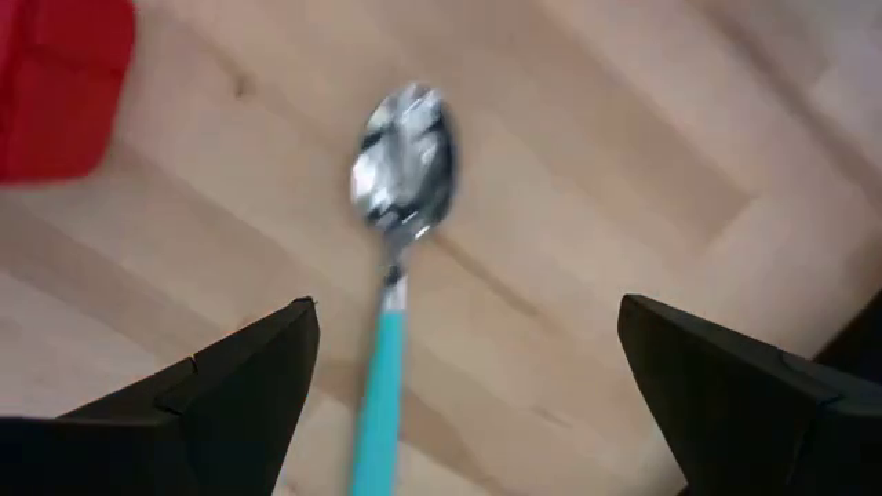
Which way is the teal-handled spoon at [396, 241] from the gripper, left or right?

Left.

Would a 4 cm advance of the TCP along its approach vector fall short of the teal-handled spoon at [396, 241]? Answer yes or no.

Yes.

